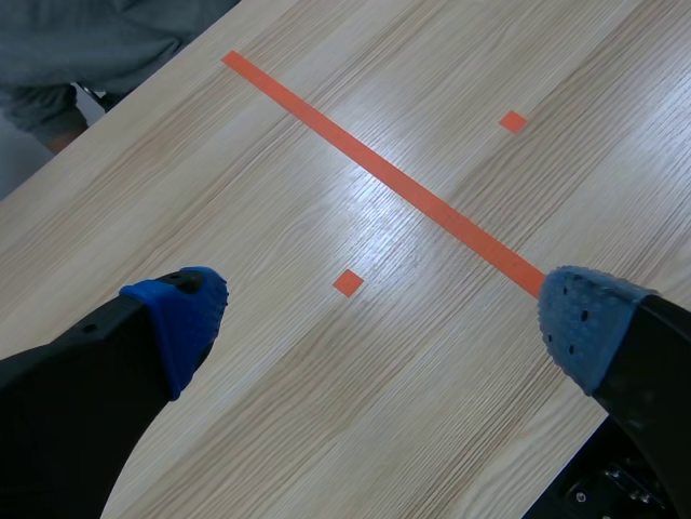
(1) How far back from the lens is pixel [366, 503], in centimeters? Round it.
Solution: About 30 cm.
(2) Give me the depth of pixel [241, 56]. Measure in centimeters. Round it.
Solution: About 51 cm.
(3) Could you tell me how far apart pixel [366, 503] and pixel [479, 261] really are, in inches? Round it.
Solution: About 8 in.
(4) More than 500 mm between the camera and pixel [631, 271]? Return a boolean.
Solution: False
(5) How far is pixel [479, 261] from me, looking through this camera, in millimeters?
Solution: About 352 mm.
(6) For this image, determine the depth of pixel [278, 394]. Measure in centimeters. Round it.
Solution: About 35 cm.
